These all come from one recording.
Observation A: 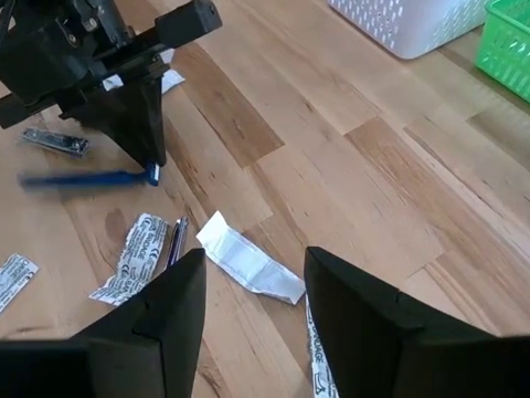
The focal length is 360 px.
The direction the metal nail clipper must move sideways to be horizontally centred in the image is right.
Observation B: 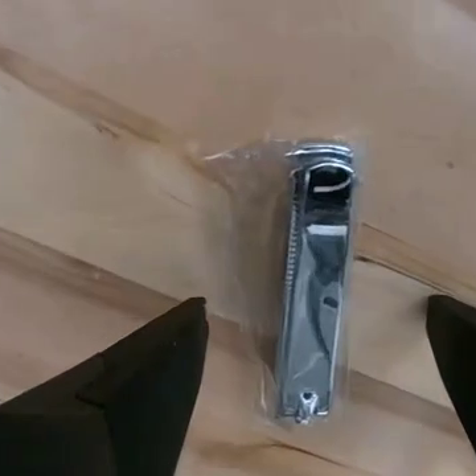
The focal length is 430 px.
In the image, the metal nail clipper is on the right.
